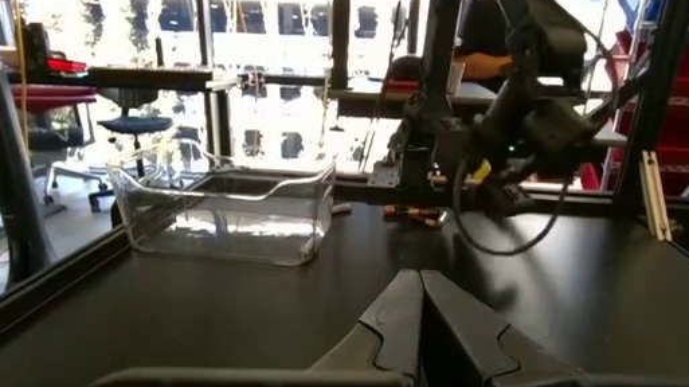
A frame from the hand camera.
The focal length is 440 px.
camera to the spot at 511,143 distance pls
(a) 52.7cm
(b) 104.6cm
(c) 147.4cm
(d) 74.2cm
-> a
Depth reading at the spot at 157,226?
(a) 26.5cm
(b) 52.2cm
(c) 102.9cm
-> b
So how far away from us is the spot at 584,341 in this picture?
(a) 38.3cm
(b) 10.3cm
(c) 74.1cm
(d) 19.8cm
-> a
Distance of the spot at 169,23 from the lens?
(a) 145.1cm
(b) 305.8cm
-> b
